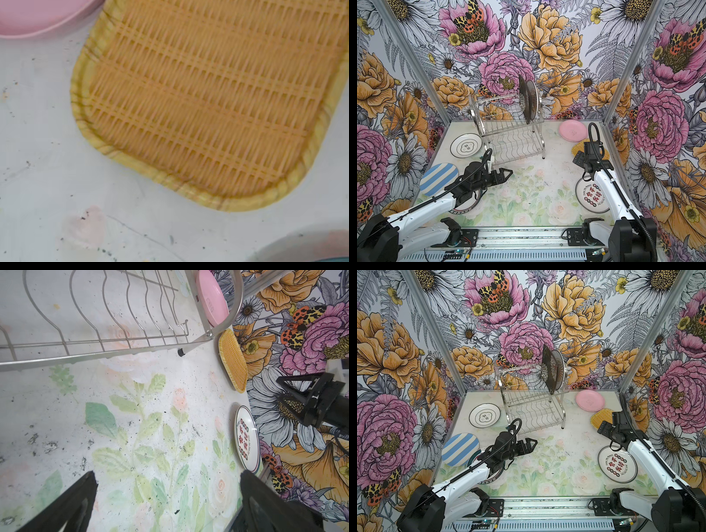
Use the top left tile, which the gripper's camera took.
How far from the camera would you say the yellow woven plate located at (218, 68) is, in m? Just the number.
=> 0.236
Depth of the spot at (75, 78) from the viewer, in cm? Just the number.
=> 24.8
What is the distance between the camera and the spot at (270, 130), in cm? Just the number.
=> 21.4
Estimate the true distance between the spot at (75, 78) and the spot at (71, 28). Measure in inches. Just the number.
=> 2.7
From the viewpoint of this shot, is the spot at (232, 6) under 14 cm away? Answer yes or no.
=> no
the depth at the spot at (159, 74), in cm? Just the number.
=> 24.6
